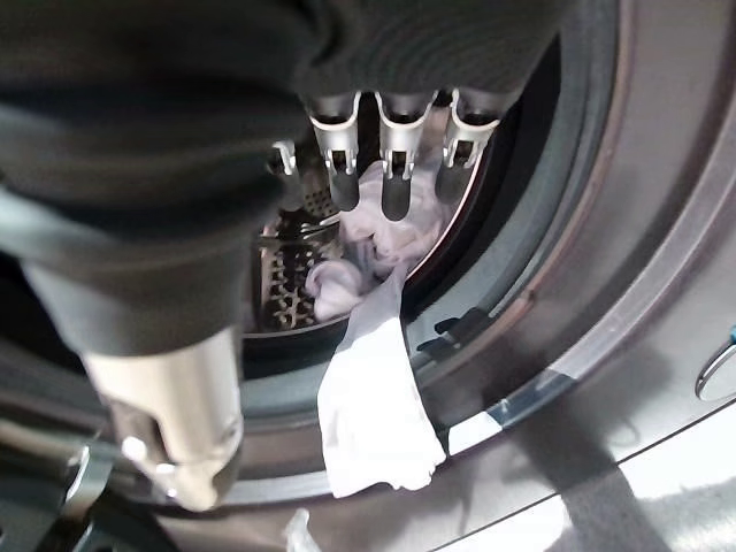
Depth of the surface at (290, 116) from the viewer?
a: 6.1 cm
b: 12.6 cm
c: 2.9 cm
a
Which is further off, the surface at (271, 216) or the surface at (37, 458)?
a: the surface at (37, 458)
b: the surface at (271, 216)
a
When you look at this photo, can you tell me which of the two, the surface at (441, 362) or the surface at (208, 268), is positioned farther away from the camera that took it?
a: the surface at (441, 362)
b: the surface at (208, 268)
a
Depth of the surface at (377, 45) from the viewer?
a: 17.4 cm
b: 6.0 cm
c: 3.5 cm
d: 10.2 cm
b
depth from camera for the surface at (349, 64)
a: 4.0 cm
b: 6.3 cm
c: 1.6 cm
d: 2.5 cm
b
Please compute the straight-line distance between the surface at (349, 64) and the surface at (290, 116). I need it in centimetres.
1.4 cm
